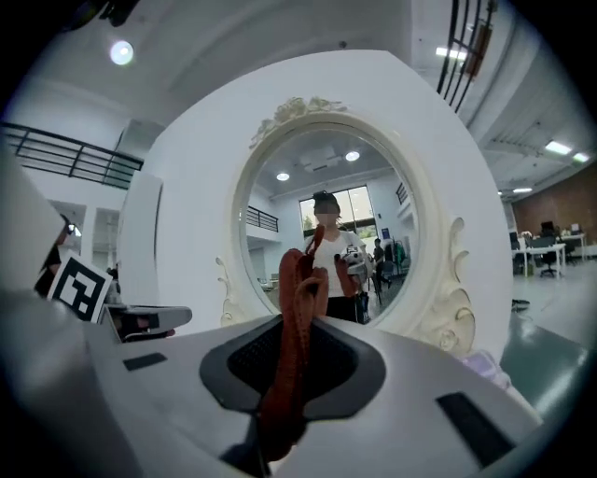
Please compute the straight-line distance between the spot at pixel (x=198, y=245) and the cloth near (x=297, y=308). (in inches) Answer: Roughly 20.4 inches in a straight line.
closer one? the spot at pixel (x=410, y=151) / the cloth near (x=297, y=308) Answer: The cloth near (x=297, y=308) sits closer.
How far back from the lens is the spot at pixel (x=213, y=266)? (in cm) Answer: Depth: 40.5 centimeters.
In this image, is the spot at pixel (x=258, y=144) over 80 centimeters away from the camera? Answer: Nope
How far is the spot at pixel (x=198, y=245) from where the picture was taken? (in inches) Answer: About 17.9 inches.
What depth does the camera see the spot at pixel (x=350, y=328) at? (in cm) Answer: 7.9 centimeters, roughly.
